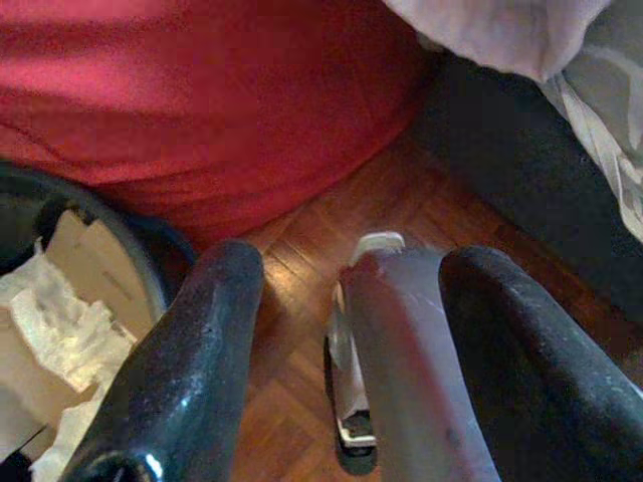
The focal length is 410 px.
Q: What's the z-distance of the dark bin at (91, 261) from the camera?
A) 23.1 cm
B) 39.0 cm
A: B) 39.0 cm
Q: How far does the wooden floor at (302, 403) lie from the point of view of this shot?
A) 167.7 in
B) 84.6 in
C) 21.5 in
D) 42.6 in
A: C) 21.5 in
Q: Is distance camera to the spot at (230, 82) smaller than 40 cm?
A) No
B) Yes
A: B) Yes
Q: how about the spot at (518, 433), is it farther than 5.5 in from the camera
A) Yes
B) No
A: B) No
